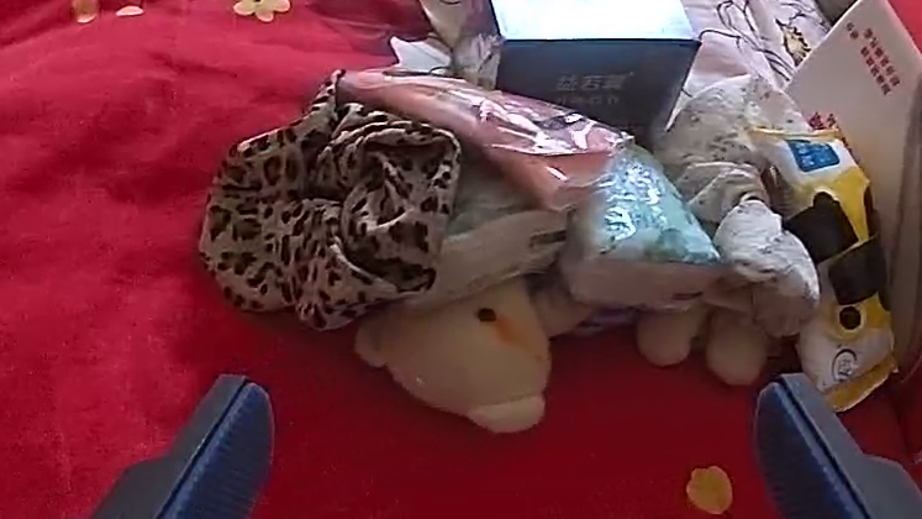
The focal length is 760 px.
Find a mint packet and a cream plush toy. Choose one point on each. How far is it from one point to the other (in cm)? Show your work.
Mint packet: pixel (631, 227), depth: about 22.4 cm
Cream plush toy: pixel (458, 351), depth: about 21.9 cm
Difference across the image: about 6.3 cm
Depth difference = 22.4 - 21.9 = 0.5 cm
Straight-line distance = sqrt(difference across the image^2 + depth difference^2) = sqrt(6.3^2 + 0.5^2) = 6.3 cm
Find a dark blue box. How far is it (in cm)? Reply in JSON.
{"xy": [584, 29], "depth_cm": 25.7}
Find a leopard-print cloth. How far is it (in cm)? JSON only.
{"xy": [328, 213], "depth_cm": 21.0}
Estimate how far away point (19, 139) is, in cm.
22.7
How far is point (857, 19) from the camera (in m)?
0.288
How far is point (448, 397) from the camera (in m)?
0.218
